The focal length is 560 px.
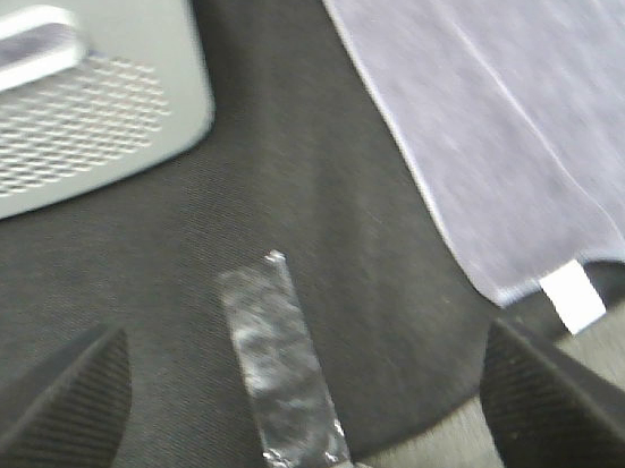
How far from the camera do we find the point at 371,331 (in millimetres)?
351

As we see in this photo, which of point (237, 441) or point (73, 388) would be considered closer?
point (73, 388)

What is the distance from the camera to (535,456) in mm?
101

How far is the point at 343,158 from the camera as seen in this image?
0.407m

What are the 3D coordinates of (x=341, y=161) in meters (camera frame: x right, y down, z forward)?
(0.021, -0.053, 0.406)

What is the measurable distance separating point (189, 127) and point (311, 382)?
7.45 inches

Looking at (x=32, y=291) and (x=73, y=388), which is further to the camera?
(x=32, y=291)

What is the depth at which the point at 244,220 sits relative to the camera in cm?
38.6

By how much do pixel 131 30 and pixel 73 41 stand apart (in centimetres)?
3.0

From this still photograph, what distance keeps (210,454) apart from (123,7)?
246 millimetres

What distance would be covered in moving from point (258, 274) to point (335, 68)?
0.606 ft

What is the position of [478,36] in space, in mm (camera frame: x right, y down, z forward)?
(135, -161, 455)

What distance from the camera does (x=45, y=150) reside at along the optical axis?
338mm

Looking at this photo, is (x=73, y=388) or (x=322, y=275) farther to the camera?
(x=322, y=275)

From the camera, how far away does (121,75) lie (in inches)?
12.43

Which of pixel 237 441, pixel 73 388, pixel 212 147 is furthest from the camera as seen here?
pixel 212 147

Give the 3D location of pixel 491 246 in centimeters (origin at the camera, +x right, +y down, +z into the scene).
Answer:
(11.8, 0.8, 37.3)

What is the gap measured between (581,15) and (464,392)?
0.330 m

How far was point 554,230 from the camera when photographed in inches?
14.83

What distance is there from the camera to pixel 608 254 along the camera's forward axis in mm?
366

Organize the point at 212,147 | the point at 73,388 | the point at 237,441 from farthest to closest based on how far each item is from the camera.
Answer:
the point at 212,147
the point at 237,441
the point at 73,388

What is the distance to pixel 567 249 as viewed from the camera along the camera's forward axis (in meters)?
0.370

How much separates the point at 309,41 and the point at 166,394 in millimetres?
294
